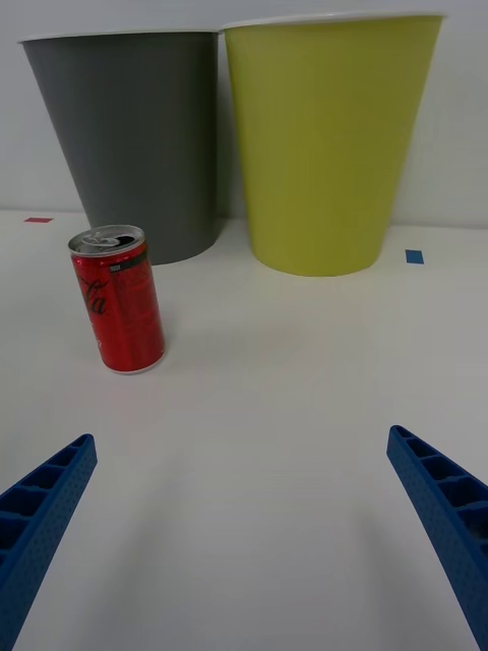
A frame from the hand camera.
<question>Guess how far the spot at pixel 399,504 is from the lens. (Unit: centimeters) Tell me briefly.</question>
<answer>About 21.4 cm from the camera.</answer>
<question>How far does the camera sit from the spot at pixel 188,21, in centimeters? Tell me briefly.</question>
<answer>48.0 cm from the camera.</answer>
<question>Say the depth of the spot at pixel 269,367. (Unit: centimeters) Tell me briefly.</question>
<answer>It's about 31.4 cm away.</answer>
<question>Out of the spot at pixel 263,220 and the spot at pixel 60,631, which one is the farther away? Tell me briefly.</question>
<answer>My answer is the spot at pixel 263,220.</answer>
